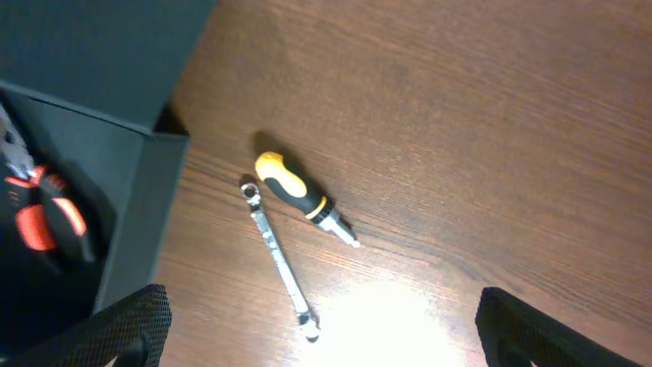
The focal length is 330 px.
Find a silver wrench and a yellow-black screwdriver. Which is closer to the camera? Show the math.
Silver wrench: pixel (250, 190), depth ≈ 30.0 cm
Yellow-black screwdriver: pixel (286, 179), depth ≈ 27.1 cm
Comparison: 27.1 < 30.0
Closer: yellow-black screwdriver
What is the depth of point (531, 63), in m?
0.304
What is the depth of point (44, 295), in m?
0.296
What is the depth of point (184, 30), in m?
0.236
